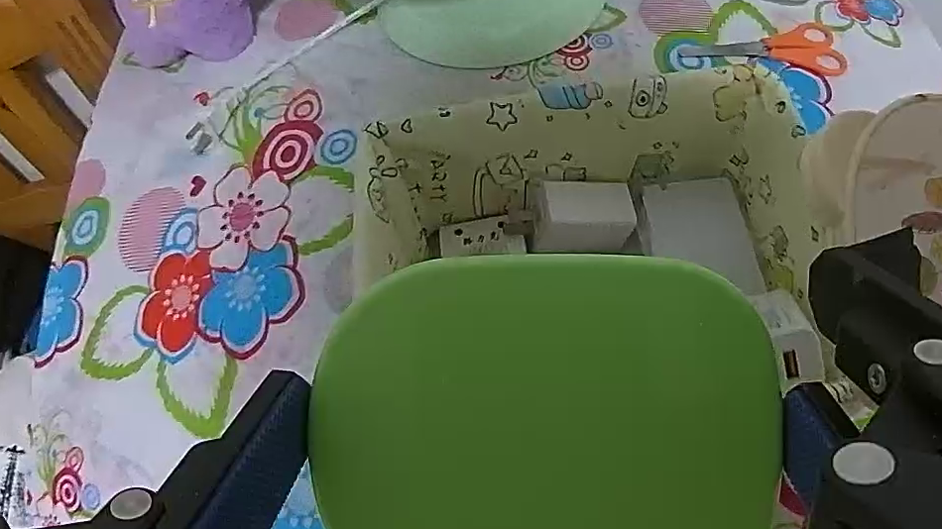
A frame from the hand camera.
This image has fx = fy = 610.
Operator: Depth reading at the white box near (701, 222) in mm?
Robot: 304
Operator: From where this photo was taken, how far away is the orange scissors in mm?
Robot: 421
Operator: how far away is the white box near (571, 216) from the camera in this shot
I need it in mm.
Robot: 295
